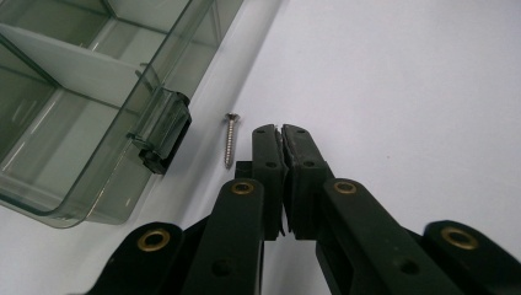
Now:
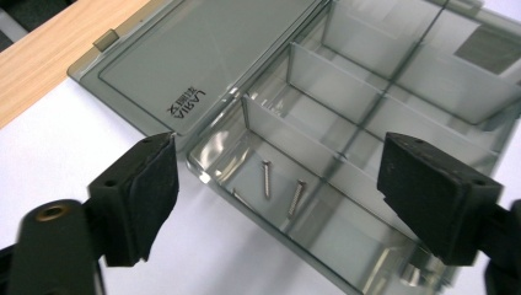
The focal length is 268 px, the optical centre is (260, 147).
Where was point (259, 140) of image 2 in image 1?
out of view
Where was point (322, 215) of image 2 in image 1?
[58, 129]
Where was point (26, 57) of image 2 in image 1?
out of view
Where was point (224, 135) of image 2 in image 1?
out of view
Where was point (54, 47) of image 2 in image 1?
out of view
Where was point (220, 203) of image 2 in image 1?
out of view
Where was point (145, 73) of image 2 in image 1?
out of view
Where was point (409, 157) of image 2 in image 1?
on the gripper
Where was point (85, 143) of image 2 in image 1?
out of view
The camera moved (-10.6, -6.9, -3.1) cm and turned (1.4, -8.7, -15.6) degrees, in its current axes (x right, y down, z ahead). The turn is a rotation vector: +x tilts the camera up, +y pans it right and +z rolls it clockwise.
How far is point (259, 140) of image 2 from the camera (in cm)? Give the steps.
In image 1: out of view, so can't triangulate
Estimated depth ~ 18.6 cm
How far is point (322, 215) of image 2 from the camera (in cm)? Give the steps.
In image 1: (58, 129)
Lens distortion: small
With the camera's turn undone = (58, 129) rotated by (-1.4, 8.7, 15.6) degrees = (126, 93)
Shift in x = 126 - 322 = -196 px
Pixels from centre = 126 - 260 = -134 px
Depth = (focal length * move right - pixels from centre * move ahead) / shift = (268 * (-10.6) - (-134) * (-3.1)) / (-196) = (-2840.8 - 415.4) / (-196) = -3256.2 / (-196) = 16.6 cm
